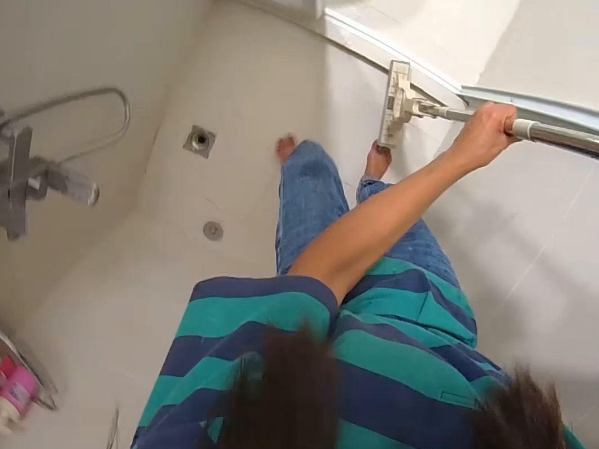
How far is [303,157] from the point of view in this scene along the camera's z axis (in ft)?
2.254

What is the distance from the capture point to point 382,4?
915 mm

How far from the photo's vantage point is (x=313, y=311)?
0.837ft

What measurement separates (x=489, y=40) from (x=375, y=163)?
599 millimetres

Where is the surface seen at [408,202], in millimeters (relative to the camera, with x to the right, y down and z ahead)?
(112, -23, 344)

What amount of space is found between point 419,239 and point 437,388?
1.323 feet

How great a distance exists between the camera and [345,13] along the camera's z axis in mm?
936

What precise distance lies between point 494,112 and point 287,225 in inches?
14.62

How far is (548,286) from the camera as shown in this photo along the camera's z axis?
0.476 m

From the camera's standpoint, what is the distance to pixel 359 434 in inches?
6.60

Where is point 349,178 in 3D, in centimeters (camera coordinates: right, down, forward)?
(17.7, -16.4, 122.6)

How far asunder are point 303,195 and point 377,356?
0.415m

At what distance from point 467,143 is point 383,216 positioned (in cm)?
15.7

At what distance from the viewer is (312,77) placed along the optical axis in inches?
41.82

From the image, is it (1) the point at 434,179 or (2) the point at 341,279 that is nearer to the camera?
(2) the point at 341,279

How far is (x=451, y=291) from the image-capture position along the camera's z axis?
432 mm

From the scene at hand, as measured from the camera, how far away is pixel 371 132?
1.116m

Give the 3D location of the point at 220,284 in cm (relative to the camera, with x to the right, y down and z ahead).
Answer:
(-7.0, 5.2, 29.9)

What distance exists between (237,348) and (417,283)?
0.869 feet
